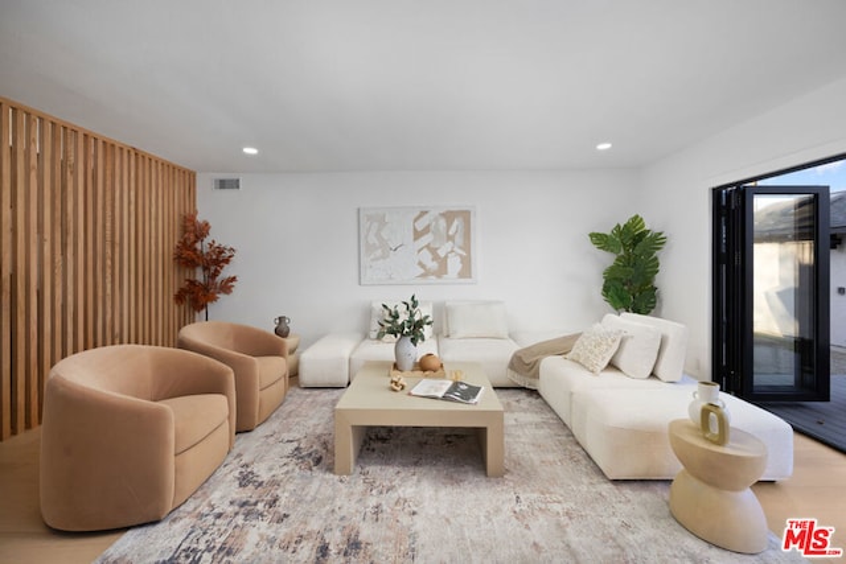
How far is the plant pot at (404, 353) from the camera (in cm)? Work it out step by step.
Endpoints: (406, 336), (406, 371)
True size ~ 28.0 cm
Size in pixels = 371 - 336 = 35 px
Focal length ~ 330 px
Distance from the camera = focal length * true size / size in pixels = 330 * 28.0 / 35 = 264.0 cm
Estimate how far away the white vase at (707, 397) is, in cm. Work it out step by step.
Endpoints: (699, 381), (699, 424)
True size ~ 20.7 cm
Size in pixels = 424 - 381 = 43 px
Distance from the camera = focal length * true size / size in pixels = 330 * 20.7 / 43 = 158.9 cm
